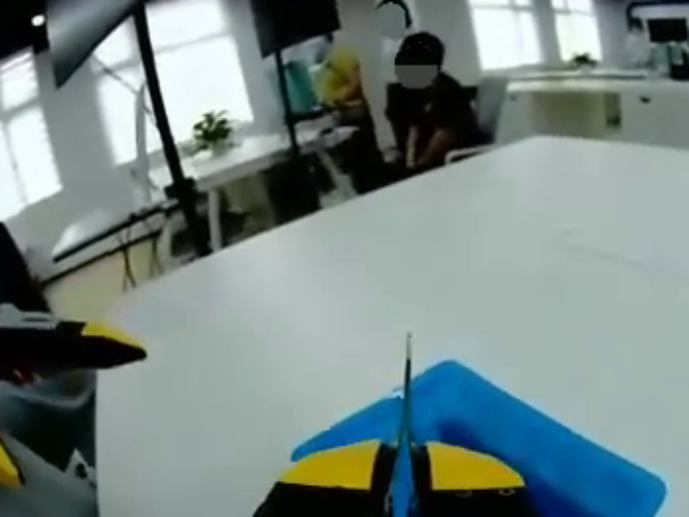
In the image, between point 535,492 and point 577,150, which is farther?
point 577,150

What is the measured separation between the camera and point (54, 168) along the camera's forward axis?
346.5 cm

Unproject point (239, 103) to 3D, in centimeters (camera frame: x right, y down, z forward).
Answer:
(-113.9, -161.0, 410.7)

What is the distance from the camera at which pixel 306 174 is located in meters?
2.478

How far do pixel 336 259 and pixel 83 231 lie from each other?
0.595 meters

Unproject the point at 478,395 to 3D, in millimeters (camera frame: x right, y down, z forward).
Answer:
(81, 86, 238)

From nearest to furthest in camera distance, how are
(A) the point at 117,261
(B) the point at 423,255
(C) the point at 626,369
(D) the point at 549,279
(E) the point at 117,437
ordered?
(C) the point at 626,369 < (E) the point at 117,437 < (D) the point at 549,279 < (B) the point at 423,255 < (A) the point at 117,261

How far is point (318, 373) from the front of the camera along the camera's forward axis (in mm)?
370

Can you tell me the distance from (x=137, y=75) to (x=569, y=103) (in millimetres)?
4050

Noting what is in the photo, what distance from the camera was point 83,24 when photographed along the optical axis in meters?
0.688

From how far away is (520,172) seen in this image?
2.599 ft

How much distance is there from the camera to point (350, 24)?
4.220 metres

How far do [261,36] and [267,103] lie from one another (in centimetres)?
245.2

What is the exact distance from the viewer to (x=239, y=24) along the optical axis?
12.714 ft

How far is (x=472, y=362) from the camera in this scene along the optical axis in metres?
0.332

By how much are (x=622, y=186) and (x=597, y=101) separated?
10.156 ft

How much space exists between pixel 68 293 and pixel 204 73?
2.559m

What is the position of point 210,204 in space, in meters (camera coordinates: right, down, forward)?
(-0.684, -0.266, 2.029)

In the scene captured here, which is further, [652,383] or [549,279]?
[549,279]

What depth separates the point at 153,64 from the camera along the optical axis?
2.744ft

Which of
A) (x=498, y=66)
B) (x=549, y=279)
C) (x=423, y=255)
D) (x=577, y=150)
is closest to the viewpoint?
(x=549, y=279)

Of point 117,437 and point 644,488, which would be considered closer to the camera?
point 644,488

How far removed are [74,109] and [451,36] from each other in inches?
154.79
